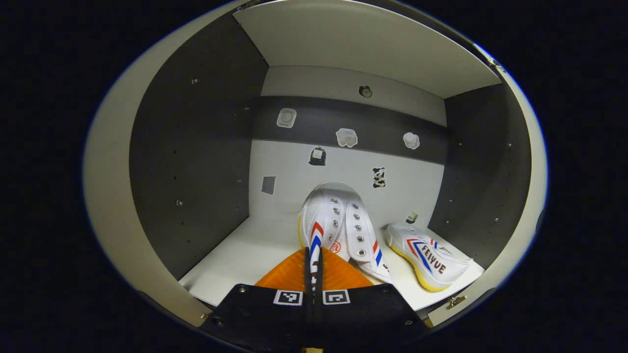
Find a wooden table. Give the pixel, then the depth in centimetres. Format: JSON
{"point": null, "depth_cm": null}

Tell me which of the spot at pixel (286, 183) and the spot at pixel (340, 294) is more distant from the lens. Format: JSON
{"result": "spot at pixel (286, 183)"}

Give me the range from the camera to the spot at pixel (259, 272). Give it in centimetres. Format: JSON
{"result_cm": 17.6}

